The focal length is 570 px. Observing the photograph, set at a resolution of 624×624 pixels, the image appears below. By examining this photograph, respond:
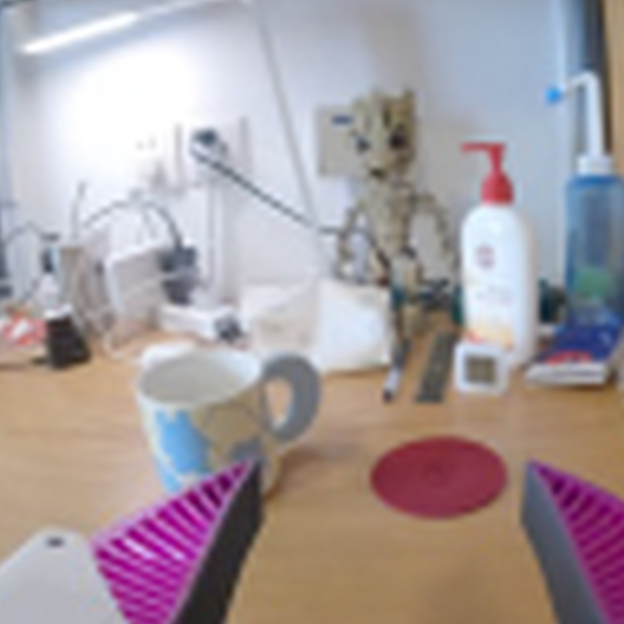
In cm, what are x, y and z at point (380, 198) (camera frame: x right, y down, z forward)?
(6.8, -11.5, 56.6)

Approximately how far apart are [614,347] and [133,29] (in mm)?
702

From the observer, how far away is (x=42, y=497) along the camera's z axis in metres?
0.367

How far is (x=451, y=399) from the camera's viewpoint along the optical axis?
45.6 cm

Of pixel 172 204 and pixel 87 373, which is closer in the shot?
pixel 87 373

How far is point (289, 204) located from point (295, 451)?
0.394 m

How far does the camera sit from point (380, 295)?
0.552 meters

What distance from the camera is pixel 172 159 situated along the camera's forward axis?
2.393 feet

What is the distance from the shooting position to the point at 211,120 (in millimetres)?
706

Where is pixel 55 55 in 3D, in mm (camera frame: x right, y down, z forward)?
(-391, -359, 712)

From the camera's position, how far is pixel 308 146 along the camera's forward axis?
699 mm

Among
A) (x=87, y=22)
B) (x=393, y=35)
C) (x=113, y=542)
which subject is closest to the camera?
(x=113, y=542)

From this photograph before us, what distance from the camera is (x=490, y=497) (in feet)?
1.075

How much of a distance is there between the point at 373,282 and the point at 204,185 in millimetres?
282

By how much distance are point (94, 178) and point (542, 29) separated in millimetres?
643

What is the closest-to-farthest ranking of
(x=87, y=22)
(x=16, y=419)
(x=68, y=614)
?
(x=68, y=614)
(x=16, y=419)
(x=87, y=22)

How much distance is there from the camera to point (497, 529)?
300 millimetres

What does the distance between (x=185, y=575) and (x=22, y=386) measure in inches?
21.44

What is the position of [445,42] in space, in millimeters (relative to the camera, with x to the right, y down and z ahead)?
(159, -330, 629)

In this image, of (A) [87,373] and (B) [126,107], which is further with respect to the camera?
(B) [126,107]

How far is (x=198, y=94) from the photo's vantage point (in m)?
0.698

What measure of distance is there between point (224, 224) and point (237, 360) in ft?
1.295
